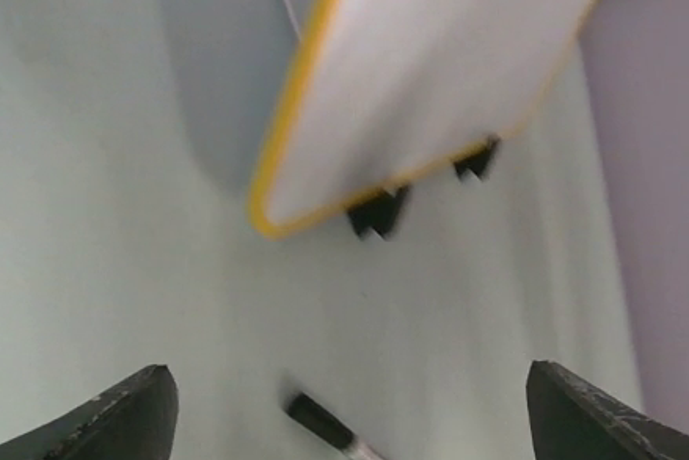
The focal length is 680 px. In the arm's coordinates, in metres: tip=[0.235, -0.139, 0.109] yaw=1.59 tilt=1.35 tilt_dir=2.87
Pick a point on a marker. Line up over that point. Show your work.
Marker: at (308, 410)
Spot straight below the gripper: (75, 422)
Error right in the picture ≈ 0.102 m
Error up in the picture ≈ 0.017 m
Picture right, in the arm's axes = (cos(yaw), sin(yaw)) = (cos(1.59), sin(1.59)) = (-0.019, 1.000)
Picture up, in the arm's axes = (-sin(yaw), cos(yaw)) = (-1.000, -0.019)
Move = error right × picture right + error up × picture up = 0.102 × (-0.019, 1.000) + 0.017 × (-1.000, -0.019) = (-0.019, 0.102) m
Goal = tip + move = (0.235, -0.139) + (-0.019, 0.102) = (0.216, -0.037) m
Distance to move = √((-0.019)² + 0.102²) = 0.104 m
Lined up already (within 0.02 m)? 0.104 ≥ 0.02, so no
